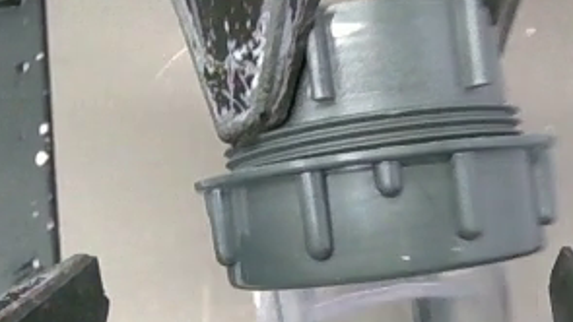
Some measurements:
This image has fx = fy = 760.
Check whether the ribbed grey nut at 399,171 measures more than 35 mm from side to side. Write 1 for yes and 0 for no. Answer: 1
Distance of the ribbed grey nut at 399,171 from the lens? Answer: Roughly 118 mm
